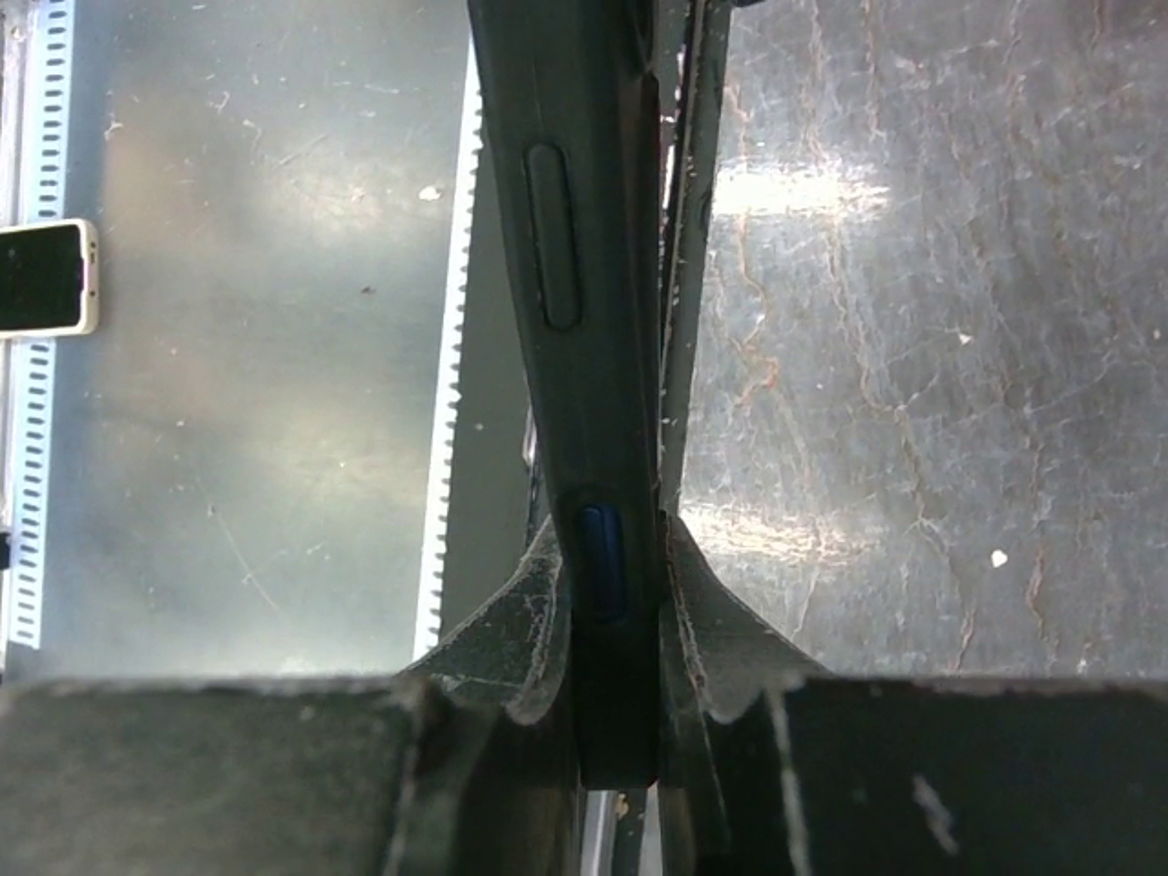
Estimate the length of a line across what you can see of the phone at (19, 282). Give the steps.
Actual size ≈ 8.0 cm
Opposite edges: (17, 227), (21, 336)
Size in the image = √((21 - 17)² + (336 - 227)²) = 109 px
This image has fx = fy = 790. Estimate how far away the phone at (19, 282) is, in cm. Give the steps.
Depth = focal length × actual size / size in the image = 790 × 8.0 / 109 = 58.0 cm
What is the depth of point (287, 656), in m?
0.50
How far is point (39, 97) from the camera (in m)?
0.57
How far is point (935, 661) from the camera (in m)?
0.36
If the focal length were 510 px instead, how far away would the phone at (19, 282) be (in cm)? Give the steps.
Depth = focal length × actual size / size in the image = 510 × 8.0 / 109 = 37.4 cm
